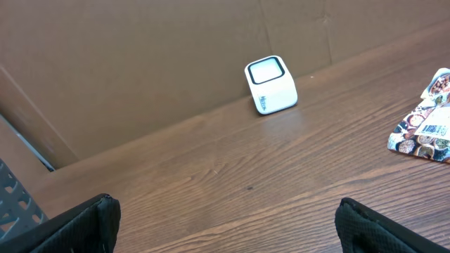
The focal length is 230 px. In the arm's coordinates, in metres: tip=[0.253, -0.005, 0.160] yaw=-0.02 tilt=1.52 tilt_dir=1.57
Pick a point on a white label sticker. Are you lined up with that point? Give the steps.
White label sticker: pixel (434, 126)
Where the gripper would land, going straight down: below the image
Error right in the image ~ 0.222 m
Error up in the image ~ 0.174 m
Image right, in the arm's axes = (cos(yaw), sin(yaw)) = (cos(-0.02), sin(-0.02)) = (1.000, -0.020)
Image up, in the arm's axes = (-sin(yaw), cos(yaw)) = (0.020, 1.000)
Move = error right * image right + error up * image up = 0.222 * (1.000, -0.020) + 0.174 * (0.020, 1.000) = (0.225, 0.170) m
Goal = tip + move = (0.253, -0.005) + (0.225, 0.170) = (0.478, 0.165) m
Length of the move = sqrt(0.225**2 + 0.170**2) = 0.282 m
Lined up (within 0.02 m)? 0.282 >= 0.02, so no
